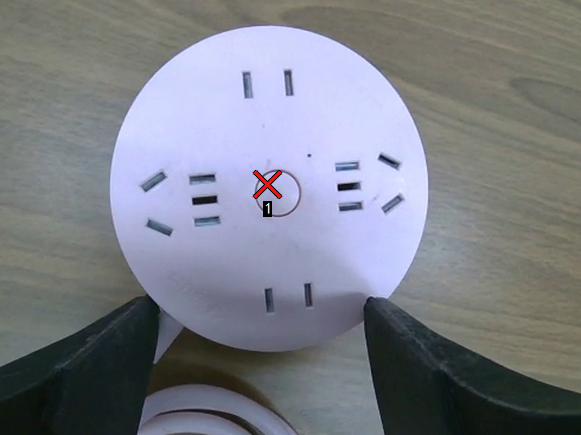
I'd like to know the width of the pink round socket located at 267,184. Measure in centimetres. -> The pink round socket located at 267,184: about 9.6 cm.
